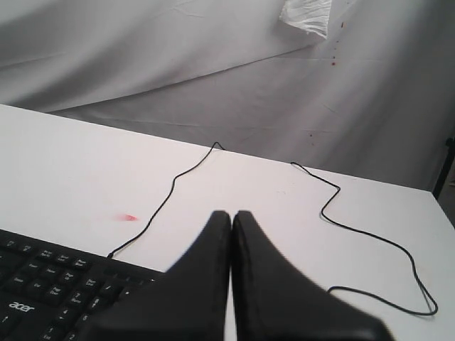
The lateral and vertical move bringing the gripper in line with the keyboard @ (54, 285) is 15.8 centimetres to the left and 15.2 centimetres down.
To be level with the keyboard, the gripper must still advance 16.3 centimetres.
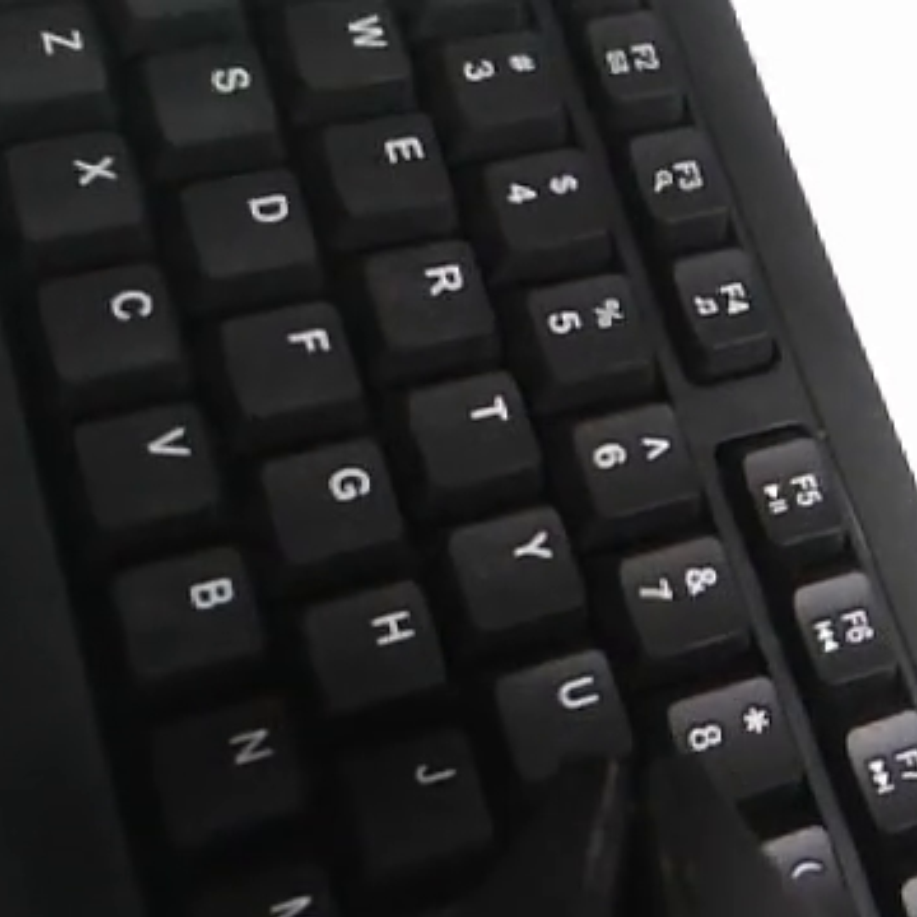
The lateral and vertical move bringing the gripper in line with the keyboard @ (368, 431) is 3.2 centimetres to the left and 3.3 centimetres up.
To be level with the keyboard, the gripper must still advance 5.3 centimetres.
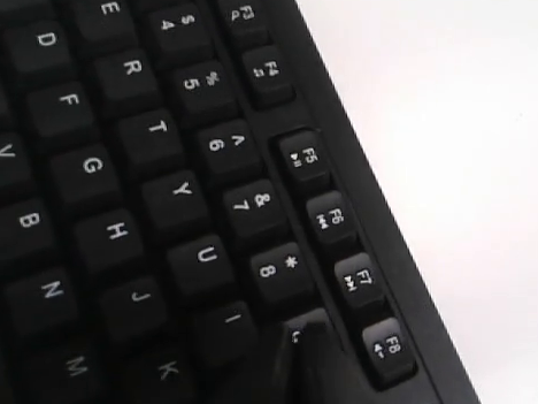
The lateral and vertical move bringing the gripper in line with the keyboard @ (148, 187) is 3.8 centimetres to the left and 3.3 centimetres up.
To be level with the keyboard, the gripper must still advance 4.4 centimetres.
